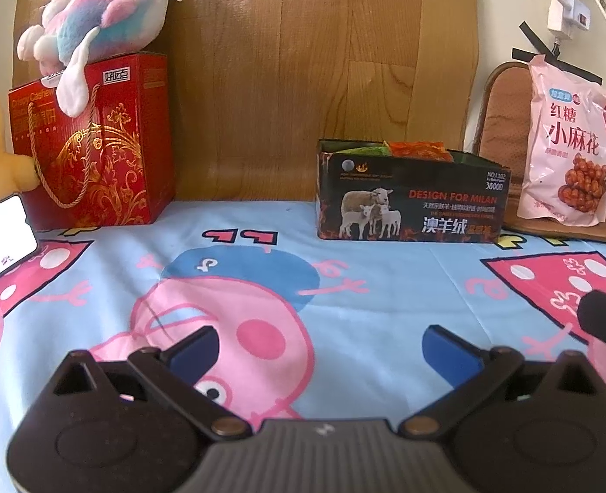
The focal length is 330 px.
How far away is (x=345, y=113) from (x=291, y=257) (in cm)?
23.1

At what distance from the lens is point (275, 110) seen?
396 millimetres

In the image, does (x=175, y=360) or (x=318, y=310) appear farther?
(x=318, y=310)

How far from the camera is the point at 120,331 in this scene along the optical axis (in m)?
0.183

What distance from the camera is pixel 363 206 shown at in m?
0.293

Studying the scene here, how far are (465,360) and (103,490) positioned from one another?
0.110m

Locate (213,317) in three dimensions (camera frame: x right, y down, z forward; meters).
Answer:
(-0.059, 0.046, 0.203)

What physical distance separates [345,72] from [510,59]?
25.9 centimetres

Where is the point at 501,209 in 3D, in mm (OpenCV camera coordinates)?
(206, -40, 291)

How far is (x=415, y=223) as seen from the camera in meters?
0.299

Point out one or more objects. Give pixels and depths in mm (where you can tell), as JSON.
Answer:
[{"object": "cartoon-print sheet", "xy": [360, 302], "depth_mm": 220}, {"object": "green packet", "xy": [367, 151]}, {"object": "wooden board", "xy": [317, 62], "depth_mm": 361}]

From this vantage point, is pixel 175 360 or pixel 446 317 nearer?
pixel 175 360

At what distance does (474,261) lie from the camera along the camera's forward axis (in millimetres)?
271

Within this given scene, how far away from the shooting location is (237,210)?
369 millimetres

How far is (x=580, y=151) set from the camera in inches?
11.87

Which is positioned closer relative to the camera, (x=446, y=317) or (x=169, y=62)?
(x=446, y=317)

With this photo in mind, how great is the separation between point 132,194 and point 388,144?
0.304 metres

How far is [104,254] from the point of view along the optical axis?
0.883 feet
